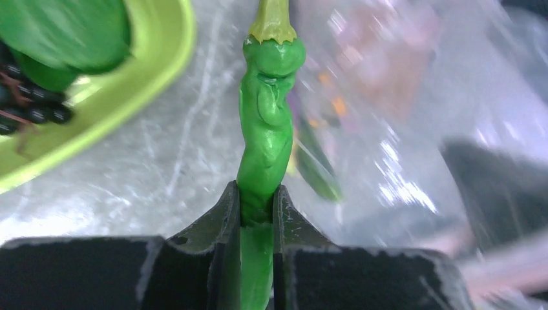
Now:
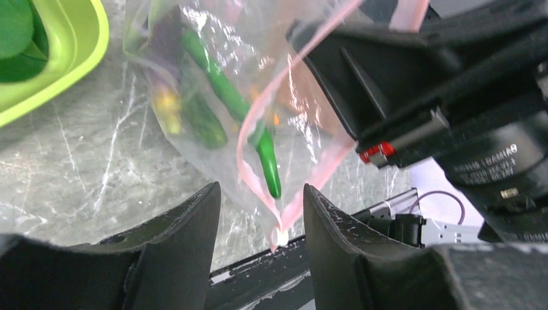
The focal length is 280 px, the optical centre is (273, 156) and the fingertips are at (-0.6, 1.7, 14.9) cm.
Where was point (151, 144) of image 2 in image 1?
[219, 134]
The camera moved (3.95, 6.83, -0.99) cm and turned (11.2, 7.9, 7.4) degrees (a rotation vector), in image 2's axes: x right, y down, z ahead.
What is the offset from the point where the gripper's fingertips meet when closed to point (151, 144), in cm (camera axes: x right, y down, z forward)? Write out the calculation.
Match in image 1: (219, 134)
Lens distortion: small
Corrected for the turn = (219, 134) rotated by (-11.2, -7.9, -7.4) degrees = (178, 199)
Disparity in y = 199 - 144 = 55 px
Pixels from centre = 199 - 156 = 43 px
Depth = (focal length * move down - pixels from centre * move ahead) / disparity = (280 * 6.83 - 43 * (-0.99)) / 55 = (1912.4 - (-42.57)) / 55 = 1954.97 / 55 = 35.5 cm
Right of the camera = (x - centre x) * depth / focal length = (151 - 273) * 35.5 / 280 = -15.5 cm
Down from the camera = (y - centre y) * depth / focal length = (144 - 156) * 35.5 / 280 = -1.5 cm
From the fingertips = (right, down, depth) - fingertips = (-15.5, -1.5, 35.5) - (-0.6, 1.7, 14.9) = (-14.9, -3.2, 20.6) cm
Between the fingers? no
